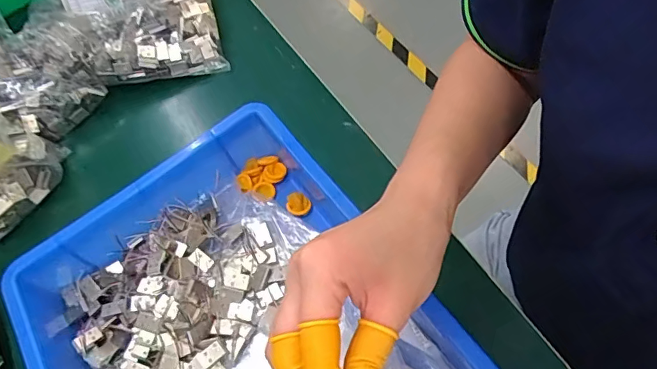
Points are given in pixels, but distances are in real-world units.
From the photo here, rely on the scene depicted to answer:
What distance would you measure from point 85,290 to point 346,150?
25.2cm

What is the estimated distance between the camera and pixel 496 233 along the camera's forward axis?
55.7 centimetres

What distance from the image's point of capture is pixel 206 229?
0.408m

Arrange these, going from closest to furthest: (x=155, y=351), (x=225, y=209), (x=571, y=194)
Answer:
1. (x=571, y=194)
2. (x=155, y=351)
3. (x=225, y=209)

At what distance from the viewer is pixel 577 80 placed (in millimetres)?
268

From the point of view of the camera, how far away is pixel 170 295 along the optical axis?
0.367 m

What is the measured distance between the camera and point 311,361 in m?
0.208

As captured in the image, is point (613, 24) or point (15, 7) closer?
point (613, 24)

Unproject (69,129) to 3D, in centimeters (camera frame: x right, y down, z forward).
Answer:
(-27.4, -5.9, 51.2)

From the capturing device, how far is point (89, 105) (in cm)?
51.0

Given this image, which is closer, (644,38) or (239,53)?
(644,38)

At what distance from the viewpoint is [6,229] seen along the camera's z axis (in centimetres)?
45.4

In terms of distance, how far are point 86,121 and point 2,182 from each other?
0.339 feet

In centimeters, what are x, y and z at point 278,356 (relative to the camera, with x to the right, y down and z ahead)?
(-2.3, 8.0, 22.3)

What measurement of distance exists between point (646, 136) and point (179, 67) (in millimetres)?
434

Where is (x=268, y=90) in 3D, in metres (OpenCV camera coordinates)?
(-0.063, -0.097, 0.500)

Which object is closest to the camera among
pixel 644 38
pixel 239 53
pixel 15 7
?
pixel 644 38

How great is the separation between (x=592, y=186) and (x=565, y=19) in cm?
9.2

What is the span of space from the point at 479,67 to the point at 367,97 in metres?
1.875

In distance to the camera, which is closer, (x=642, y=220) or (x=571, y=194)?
(x=642, y=220)

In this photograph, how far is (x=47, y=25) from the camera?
1.812 ft

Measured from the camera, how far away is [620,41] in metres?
0.225

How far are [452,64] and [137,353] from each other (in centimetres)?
32.3
